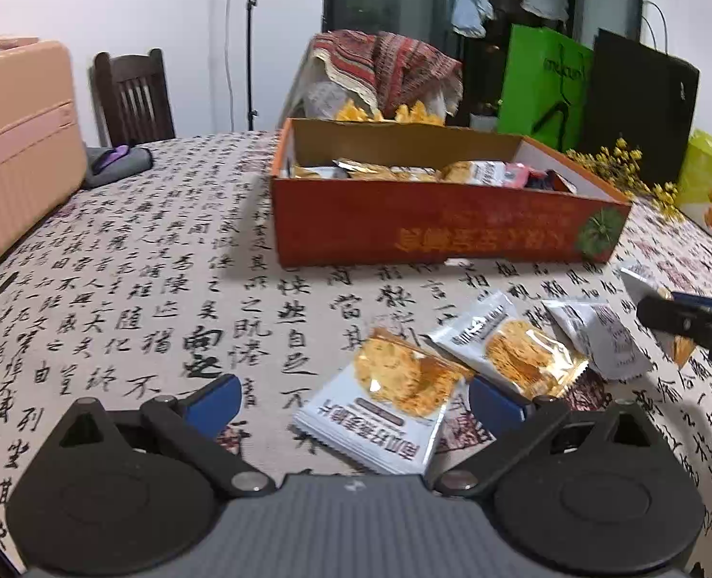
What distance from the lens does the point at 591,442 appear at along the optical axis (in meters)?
0.064

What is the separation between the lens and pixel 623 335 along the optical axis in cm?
18.9

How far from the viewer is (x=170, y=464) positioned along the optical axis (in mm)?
58

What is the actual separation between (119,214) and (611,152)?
33.10 inches

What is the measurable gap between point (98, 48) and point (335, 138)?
0.714 metres

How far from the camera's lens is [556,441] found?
81mm

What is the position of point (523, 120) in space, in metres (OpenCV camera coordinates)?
(0.316, -0.317, 0.569)

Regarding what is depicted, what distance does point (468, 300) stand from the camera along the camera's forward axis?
9.59 inches

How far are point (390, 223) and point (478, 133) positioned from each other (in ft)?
0.909

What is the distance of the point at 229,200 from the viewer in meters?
0.359

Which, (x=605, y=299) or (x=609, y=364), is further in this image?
(x=605, y=299)

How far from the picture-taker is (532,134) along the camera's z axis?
56.9 centimetres

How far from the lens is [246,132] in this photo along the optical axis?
0.622 metres

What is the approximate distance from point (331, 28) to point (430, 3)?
23.67 inches

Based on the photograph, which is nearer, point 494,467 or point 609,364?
point 494,467

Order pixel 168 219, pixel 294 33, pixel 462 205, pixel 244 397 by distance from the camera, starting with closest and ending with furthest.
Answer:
pixel 244 397 < pixel 462 205 < pixel 168 219 < pixel 294 33

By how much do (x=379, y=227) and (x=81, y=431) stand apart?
0.712 ft

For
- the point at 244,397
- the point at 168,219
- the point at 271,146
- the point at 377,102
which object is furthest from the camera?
the point at 377,102

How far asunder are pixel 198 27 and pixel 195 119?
467 millimetres

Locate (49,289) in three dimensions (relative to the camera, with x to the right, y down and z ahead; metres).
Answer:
(-0.262, 0.001, 0.222)

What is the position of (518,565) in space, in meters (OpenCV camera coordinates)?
(0.024, 0.040, 0.036)

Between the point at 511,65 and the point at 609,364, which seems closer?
the point at 609,364

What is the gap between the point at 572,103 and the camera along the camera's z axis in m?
0.546
